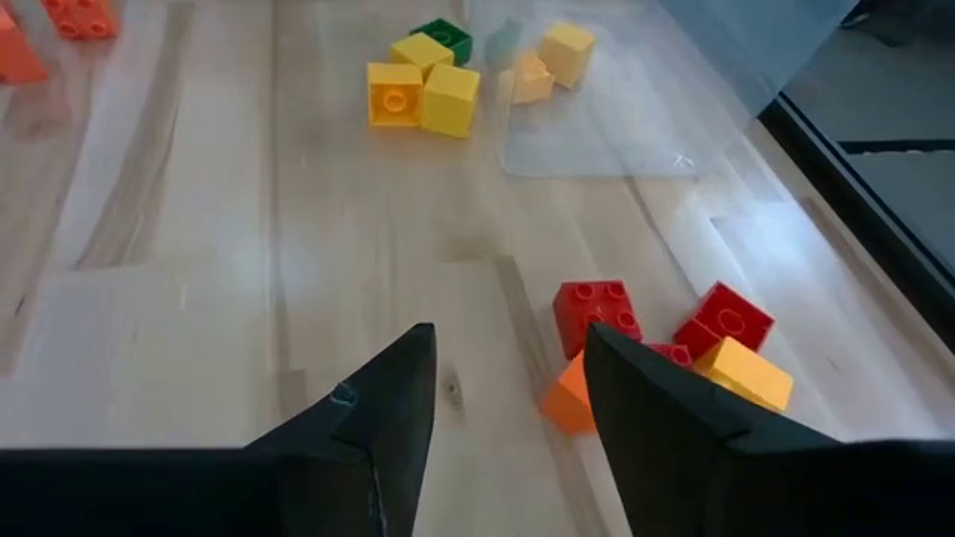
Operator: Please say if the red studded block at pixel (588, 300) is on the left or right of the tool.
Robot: Going by the photo, right.
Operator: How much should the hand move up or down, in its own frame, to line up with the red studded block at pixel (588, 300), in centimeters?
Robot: You'd move 3.8 centimeters down.
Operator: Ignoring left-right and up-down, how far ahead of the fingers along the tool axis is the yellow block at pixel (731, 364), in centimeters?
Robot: 8.1 centimeters ahead.
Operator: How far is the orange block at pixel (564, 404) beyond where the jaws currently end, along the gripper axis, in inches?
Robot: About 2.7 inches, forward only.
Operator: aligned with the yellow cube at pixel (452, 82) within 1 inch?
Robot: No.
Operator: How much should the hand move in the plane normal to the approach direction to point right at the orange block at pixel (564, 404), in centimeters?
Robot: Aligning the claw with the orange block at pixel (564, 404) in the gripper's own frame takes 2.5 centimeters to the right and 6.5 centimeters down.
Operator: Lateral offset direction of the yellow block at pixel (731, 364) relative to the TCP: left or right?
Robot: Right, I think.
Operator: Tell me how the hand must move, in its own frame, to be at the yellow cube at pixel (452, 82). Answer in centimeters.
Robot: In the end effector's own frame, reaching the yellow cube at pixel (452, 82) takes a move of 2.5 centimeters to the left, 5.7 centimeters up and 21.9 centimeters forward.
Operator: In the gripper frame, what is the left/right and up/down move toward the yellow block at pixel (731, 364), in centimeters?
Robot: It's 9.8 centimeters to the right and 5.5 centimeters down.
